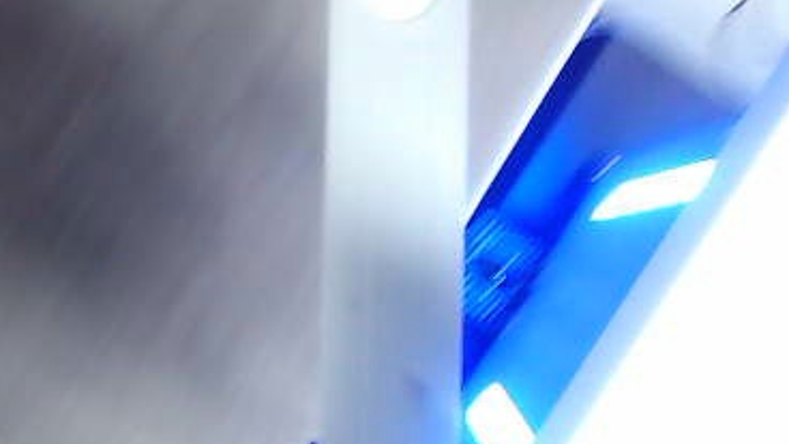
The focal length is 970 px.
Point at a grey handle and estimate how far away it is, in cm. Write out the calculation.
Pixel: (399, 204)
Edges: (325, 284), (460, 289)
Apparent size = sqrt((460 - 325)^2 + (289 - 284)^2) = 135 px
True size ≈ 1.6 cm
Depth = focal length * true size / apparent size = 970 * 1.6 / 135 = 11.5 cm
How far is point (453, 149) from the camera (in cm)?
11.3
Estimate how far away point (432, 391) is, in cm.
11.3
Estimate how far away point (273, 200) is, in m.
0.214
